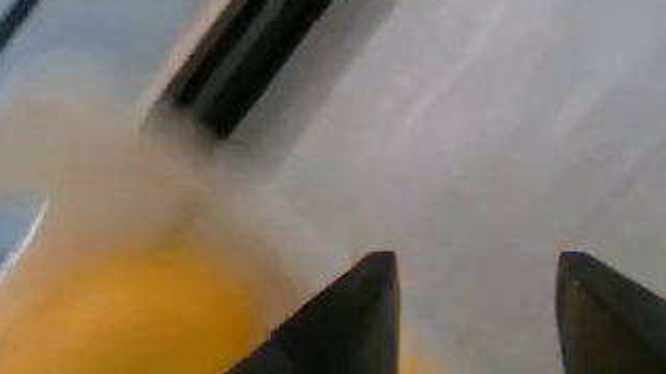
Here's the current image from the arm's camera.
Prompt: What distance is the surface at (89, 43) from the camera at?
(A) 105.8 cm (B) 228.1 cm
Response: (A) 105.8 cm

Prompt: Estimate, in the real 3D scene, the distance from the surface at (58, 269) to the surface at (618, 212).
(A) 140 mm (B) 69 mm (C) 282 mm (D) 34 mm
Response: (A) 140 mm

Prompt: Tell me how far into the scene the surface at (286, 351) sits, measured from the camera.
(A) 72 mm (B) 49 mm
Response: (A) 72 mm

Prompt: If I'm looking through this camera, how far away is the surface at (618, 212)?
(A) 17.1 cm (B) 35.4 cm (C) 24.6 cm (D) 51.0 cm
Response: (A) 17.1 cm

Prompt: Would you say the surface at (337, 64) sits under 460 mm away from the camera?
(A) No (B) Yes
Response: (B) Yes

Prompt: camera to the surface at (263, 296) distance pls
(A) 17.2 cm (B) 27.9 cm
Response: (A) 17.2 cm

